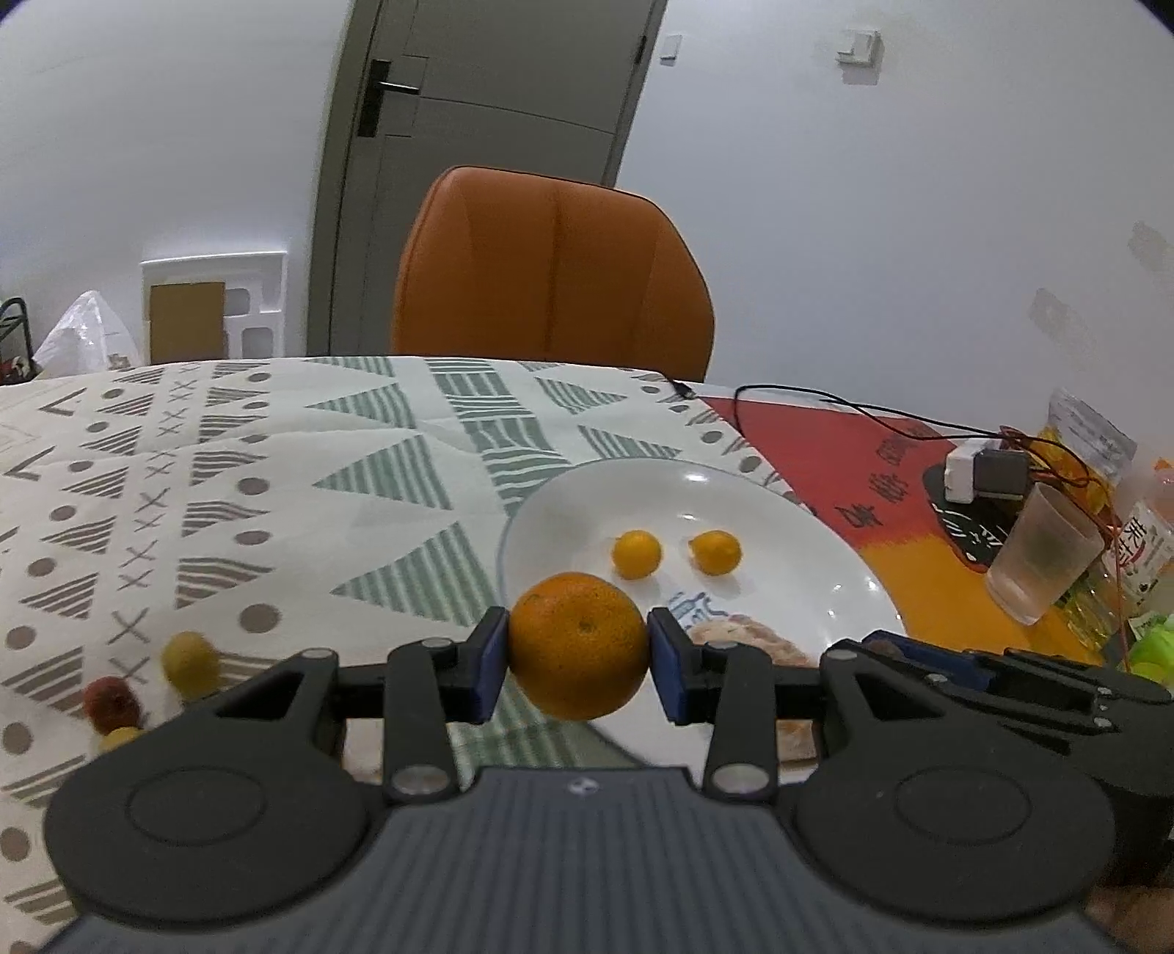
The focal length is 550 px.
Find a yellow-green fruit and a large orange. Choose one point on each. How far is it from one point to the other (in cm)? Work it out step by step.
Yellow-green fruit: pixel (189, 660), depth: about 15.6 cm
Large orange: pixel (577, 630), depth: about 12.9 cm
Offset in the image plane: about 14.7 cm
Depth offset = 15.6 - 12.9 = 2.7 cm
Straight-line distance = sqrt(offset in the image plane^2 + depth offset^2) = sqrt(14.7^2 + 2.7^2) = 14.9 cm
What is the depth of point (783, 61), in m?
0.87
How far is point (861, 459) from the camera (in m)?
0.52
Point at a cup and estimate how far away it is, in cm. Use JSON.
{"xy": [1041, 541], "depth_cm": 32.5}
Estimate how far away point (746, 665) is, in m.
0.09
